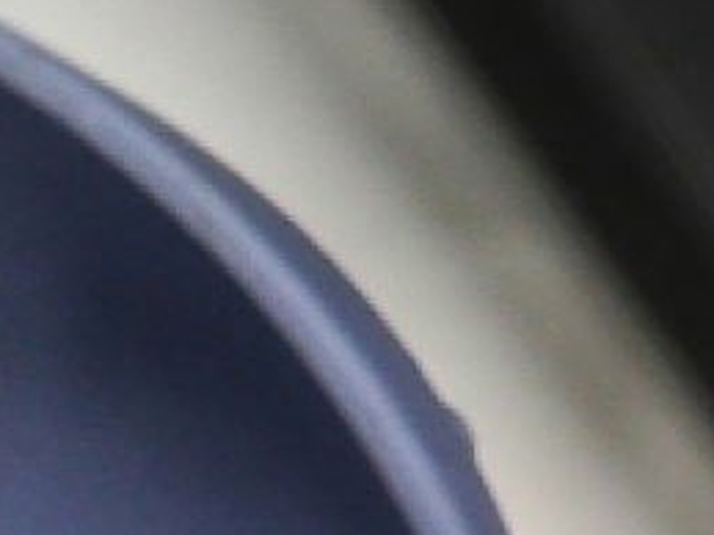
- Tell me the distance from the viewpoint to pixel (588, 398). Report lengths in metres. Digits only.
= 0.332
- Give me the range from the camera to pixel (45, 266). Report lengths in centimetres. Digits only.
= 14.8
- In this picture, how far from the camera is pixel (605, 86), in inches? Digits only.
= 9.0
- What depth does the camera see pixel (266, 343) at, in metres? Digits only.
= 0.141
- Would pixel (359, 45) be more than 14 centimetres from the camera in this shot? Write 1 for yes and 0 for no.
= 1
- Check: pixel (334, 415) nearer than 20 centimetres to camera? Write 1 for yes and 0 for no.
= 1
